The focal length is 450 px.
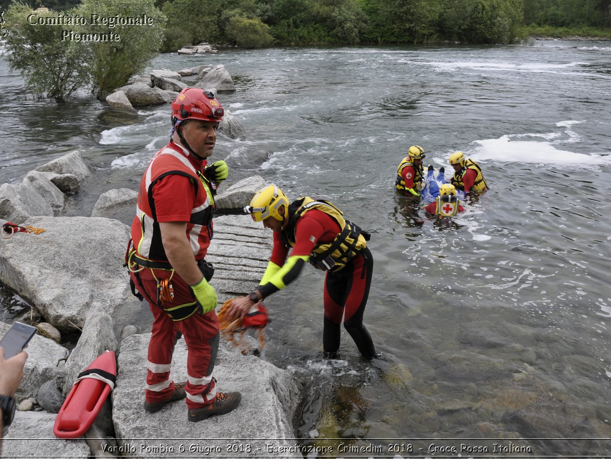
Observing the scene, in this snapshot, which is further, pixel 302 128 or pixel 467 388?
pixel 302 128

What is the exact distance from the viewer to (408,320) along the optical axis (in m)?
6.25

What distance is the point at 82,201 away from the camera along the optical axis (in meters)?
10.5

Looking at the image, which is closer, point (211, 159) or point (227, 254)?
point (227, 254)

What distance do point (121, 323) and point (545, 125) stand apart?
1619 cm

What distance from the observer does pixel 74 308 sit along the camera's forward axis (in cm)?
592

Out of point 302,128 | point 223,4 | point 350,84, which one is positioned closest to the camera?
point 302,128

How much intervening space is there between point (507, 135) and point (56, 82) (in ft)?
65.2

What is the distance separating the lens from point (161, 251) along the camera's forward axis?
341 centimetres

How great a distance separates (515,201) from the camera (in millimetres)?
10244

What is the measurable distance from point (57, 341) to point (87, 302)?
0.66 metres

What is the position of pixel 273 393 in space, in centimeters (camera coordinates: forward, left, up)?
(422, 30, -154)

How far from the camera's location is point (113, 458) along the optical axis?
3641mm

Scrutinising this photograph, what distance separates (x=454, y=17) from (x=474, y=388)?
5571 centimetres

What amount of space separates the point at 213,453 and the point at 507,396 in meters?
3.17

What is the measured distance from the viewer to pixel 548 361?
5370mm

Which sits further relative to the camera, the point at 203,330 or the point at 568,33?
the point at 568,33

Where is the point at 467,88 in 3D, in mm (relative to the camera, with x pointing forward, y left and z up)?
(23597, -8622, 7468)

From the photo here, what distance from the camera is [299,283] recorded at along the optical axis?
7.23m

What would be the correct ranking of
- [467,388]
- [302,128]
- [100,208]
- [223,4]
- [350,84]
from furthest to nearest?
[223,4]
[350,84]
[302,128]
[100,208]
[467,388]

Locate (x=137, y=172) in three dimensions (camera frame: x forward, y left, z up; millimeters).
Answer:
(12120, 4484, 1512)

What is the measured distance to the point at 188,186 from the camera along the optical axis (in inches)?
127

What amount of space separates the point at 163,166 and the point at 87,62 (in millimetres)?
21561
